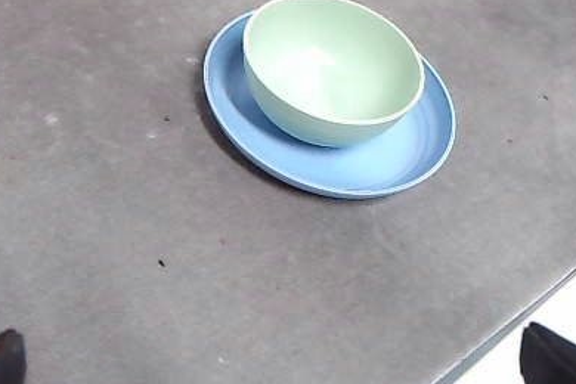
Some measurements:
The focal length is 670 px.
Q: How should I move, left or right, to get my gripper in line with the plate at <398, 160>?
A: right
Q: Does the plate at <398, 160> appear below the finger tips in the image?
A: No.
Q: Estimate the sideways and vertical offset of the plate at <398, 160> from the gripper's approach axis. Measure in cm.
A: It's 9.2 centimeters to the right and 9.0 centimeters down in the gripper's frame.
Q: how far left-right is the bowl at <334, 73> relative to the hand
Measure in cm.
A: 4.7 centimeters to the right, roughly.
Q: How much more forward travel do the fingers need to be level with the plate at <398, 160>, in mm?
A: About 376 millimeters along the axis.
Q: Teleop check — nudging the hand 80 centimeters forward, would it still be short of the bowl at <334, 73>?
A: No
